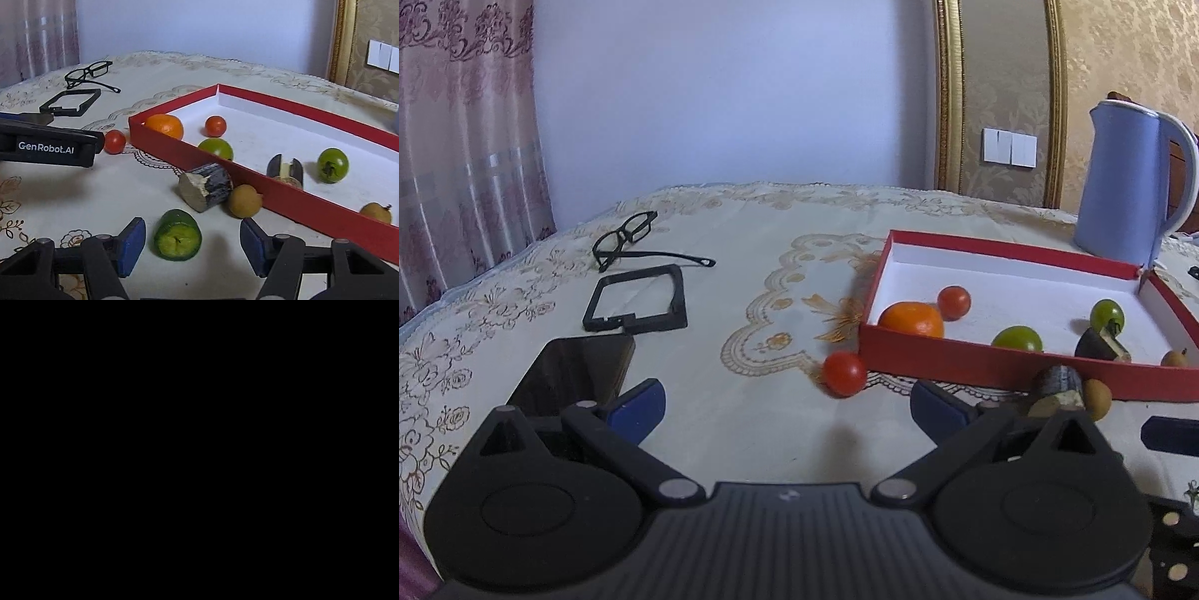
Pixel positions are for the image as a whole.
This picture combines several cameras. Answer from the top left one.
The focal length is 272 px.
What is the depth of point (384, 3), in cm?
64.4
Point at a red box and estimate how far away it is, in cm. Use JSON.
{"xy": [304, 203], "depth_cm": 19.3}
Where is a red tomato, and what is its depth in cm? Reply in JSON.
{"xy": [215, 126], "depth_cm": 32.3}
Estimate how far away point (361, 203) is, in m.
0.227
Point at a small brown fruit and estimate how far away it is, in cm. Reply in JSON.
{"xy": [376, 212], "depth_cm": 17.8}
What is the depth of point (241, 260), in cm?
17.7
